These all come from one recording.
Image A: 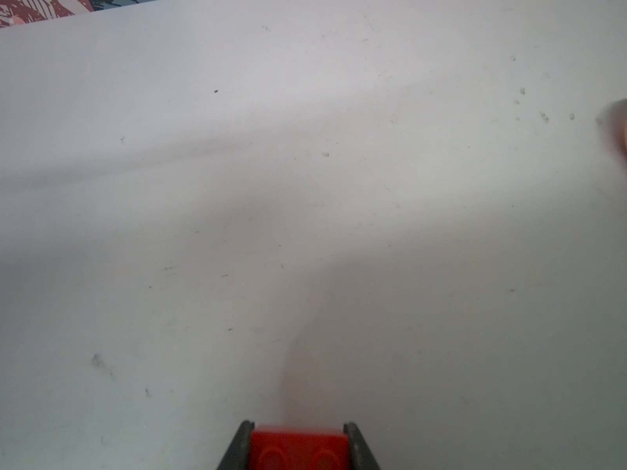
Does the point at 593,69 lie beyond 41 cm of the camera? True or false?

false

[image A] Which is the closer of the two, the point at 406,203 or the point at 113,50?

the point at 406,203

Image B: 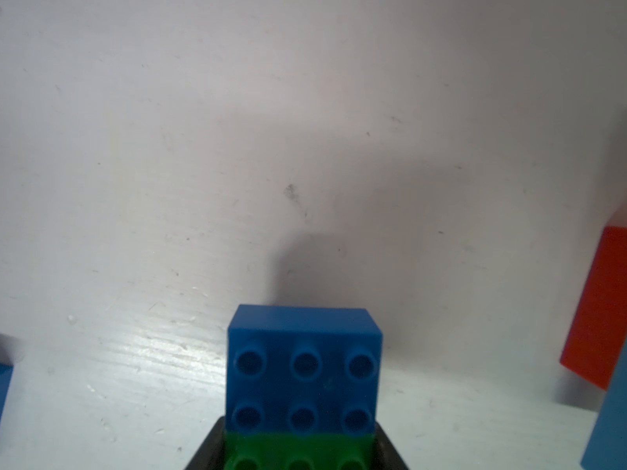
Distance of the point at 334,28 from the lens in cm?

~9.6 cm

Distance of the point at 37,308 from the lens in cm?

~9.6 cm

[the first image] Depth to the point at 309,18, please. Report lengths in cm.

~23.9 cm

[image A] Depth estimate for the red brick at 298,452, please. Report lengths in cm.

~7.8 cm

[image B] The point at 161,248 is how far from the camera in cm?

~9.9 cm

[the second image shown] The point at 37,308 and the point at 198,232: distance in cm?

~6.9 cm

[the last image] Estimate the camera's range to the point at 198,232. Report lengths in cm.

~9.9 cm

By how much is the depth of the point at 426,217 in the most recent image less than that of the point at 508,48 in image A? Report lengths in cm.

10.9 cm

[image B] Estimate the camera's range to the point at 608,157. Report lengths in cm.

~11.4 cm

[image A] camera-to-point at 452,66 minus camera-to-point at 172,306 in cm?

~7.2 cm

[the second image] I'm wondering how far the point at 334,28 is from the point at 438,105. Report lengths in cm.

~4.7 cm

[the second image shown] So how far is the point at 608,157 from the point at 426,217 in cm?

~7.9 cm

